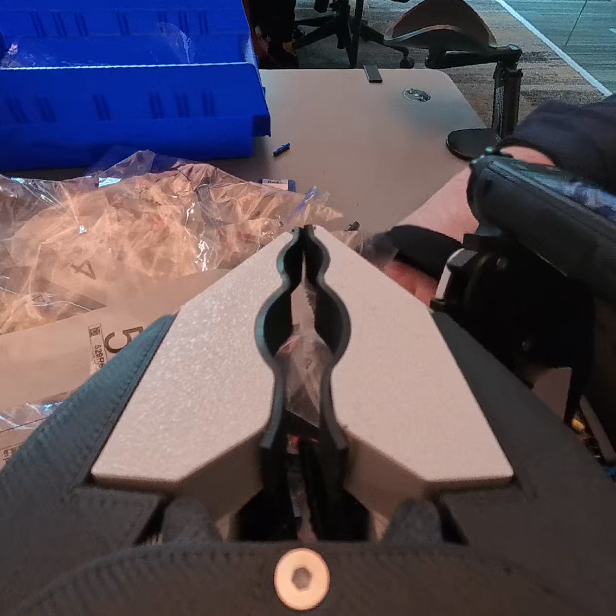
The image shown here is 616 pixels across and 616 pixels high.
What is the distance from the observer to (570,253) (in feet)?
0.497

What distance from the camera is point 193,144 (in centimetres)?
42.2

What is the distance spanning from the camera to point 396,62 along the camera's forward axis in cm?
216.0

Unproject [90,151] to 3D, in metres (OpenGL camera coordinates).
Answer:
(-0.209, 0.152, -0.408)

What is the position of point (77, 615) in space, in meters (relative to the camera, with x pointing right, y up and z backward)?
(-0.024, -0.032, -0.049)

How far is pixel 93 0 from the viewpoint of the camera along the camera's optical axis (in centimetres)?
46.4

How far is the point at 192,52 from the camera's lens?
501 mm

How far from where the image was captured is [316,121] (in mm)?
500

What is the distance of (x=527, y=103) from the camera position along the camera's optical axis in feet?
6.593

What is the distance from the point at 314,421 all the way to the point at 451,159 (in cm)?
34.7

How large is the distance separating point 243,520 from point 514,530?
0.199 meters

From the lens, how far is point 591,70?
227.6 centimetres

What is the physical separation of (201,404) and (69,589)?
30 millimetres

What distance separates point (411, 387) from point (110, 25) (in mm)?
589

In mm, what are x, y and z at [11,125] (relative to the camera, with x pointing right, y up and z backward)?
(-262, 162, -372)

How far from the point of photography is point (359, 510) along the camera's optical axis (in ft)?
0.805
